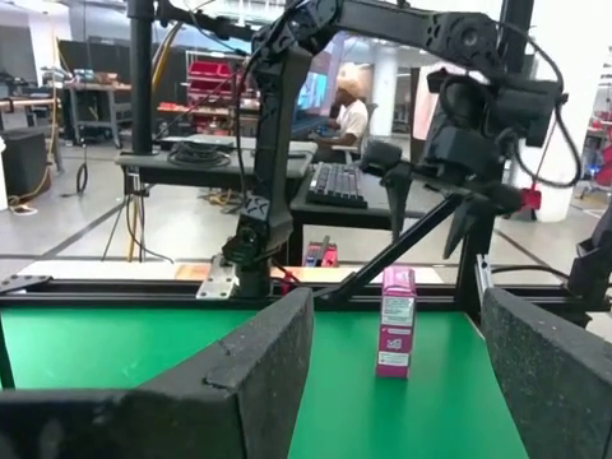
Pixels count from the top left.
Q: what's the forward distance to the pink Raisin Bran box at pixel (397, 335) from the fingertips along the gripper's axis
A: 0.333 meters.
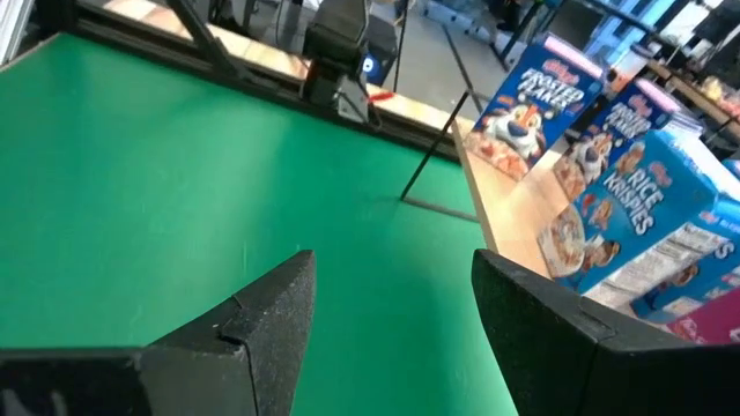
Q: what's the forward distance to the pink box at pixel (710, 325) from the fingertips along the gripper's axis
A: 0.085 meters.
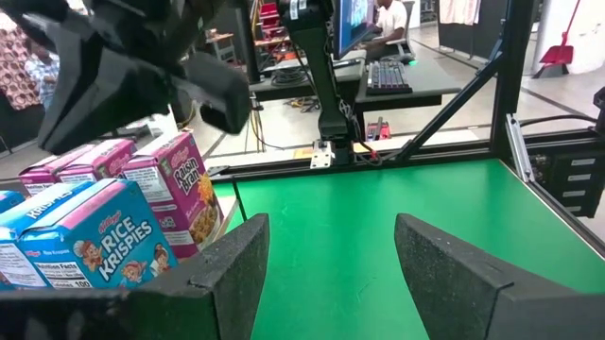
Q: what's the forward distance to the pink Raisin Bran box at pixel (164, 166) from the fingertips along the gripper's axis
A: 0.176 meters.
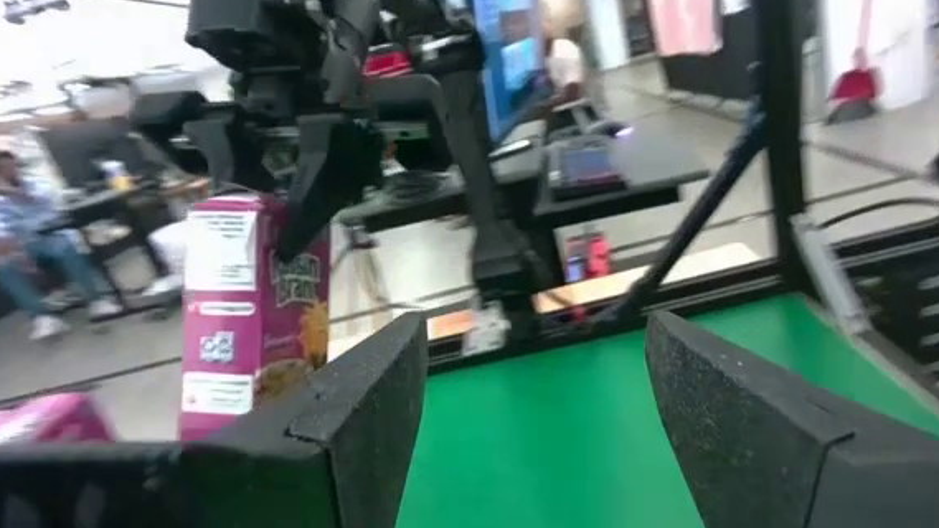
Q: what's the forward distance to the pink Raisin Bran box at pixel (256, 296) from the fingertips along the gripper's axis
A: 0.129 meters.
